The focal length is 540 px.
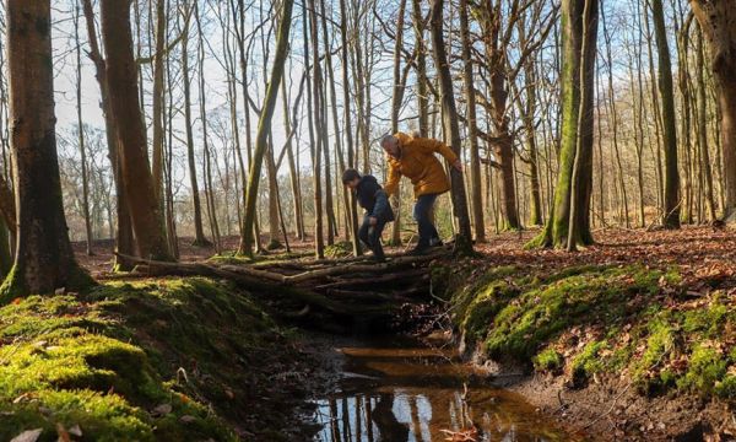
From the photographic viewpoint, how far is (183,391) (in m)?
3.75

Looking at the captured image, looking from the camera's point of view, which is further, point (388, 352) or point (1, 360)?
point (388, 352)

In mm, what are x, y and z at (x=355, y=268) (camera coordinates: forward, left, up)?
(9164, 218, -798)

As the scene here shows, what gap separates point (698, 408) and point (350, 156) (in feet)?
30.2

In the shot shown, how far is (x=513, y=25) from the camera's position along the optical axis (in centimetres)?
1669

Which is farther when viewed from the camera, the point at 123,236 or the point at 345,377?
the point at 123,236

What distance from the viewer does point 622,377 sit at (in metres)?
4.21

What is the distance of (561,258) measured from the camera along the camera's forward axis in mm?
7867

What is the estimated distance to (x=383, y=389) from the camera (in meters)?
5.67

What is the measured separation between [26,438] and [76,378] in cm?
84

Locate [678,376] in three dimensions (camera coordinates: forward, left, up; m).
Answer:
(3.84, -2.20, -1.10)

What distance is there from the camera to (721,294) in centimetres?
433

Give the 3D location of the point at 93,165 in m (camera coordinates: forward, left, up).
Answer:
(40.31, 20.37, 4.15)

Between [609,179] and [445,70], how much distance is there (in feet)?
148

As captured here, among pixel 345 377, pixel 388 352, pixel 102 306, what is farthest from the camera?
pixel 388 352

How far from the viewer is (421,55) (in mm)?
14586

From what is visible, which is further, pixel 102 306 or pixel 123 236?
pixel 123 236

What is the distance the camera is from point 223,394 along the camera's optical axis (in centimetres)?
441

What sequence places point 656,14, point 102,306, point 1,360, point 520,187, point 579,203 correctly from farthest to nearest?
point 520,187
point 656,14
point 579,203
point 102,306
point 1,360

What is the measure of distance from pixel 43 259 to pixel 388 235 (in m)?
17.7

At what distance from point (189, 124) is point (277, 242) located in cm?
559

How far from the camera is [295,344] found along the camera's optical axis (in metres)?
7.73

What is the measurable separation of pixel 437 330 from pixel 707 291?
4.32 m
